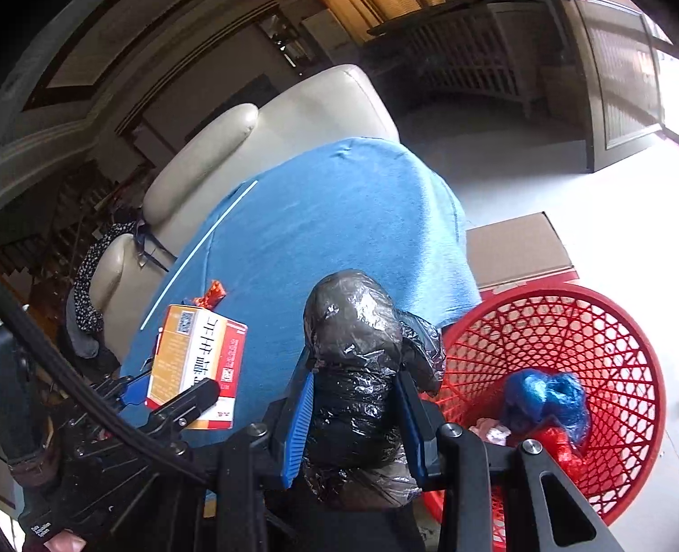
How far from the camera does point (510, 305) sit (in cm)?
22.6

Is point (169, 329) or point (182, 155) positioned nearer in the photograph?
point (169, 329)

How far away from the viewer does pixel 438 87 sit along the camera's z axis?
1.809m

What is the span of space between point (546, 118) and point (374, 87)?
1518 mm

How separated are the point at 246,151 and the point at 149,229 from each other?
449 millimetres

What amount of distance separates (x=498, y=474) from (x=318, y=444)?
75 mm

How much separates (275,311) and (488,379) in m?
0.272

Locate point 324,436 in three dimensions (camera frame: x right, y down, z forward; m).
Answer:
(-0.007, 0.067, 0.102)

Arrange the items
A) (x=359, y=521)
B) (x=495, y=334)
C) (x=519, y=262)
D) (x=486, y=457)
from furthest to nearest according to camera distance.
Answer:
(x=519, y=262) → (x=495, y=334) → (x=359, y=521) → (x=486, y=457)

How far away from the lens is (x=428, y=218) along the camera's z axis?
278 millimetres

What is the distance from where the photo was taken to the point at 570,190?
84.5cm

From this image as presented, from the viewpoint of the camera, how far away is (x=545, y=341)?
9.41 inches

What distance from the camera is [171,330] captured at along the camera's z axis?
0.167 m

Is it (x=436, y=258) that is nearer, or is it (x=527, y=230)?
(x=436, y=258)

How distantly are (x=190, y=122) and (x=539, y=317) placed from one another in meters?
5.046

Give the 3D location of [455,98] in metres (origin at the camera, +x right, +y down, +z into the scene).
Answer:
(0.968, -1.568, 1.879)

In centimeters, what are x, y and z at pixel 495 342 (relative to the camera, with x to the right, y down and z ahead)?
(16.4, 6.7, 25.1)

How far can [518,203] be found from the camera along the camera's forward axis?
0.974 metres

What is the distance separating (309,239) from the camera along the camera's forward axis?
0.381 metres

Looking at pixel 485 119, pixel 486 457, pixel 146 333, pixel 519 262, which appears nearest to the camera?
pixel 486 457

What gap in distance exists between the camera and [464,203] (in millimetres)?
1151

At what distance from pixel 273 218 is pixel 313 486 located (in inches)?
18.65

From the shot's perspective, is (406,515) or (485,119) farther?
(485,119)
